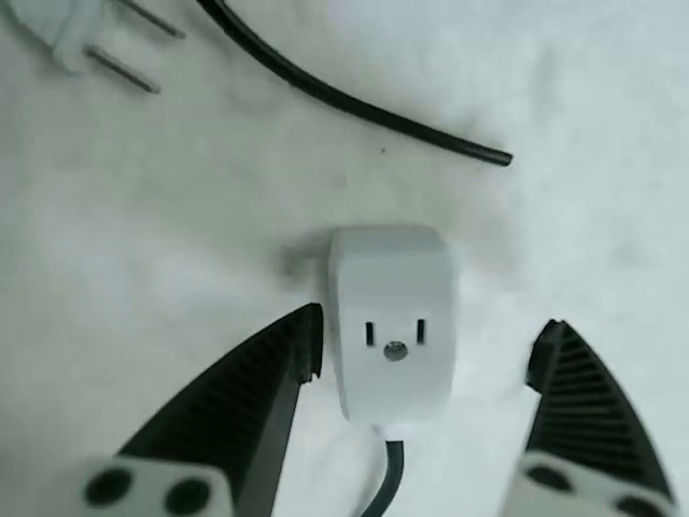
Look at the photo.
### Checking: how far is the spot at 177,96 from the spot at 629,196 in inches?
4.5

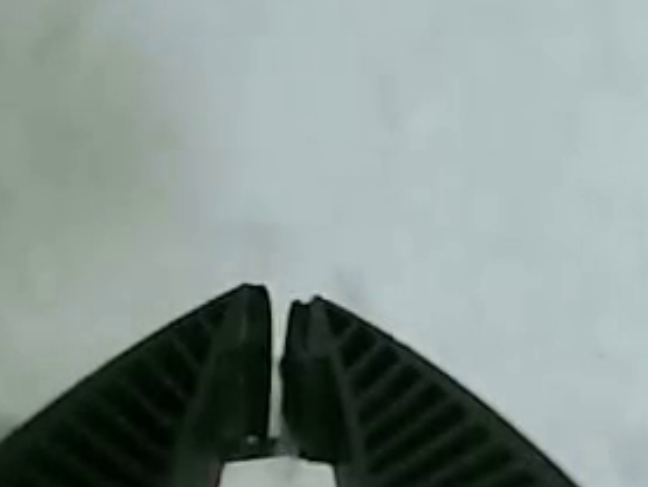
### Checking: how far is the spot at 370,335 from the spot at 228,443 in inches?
0.8

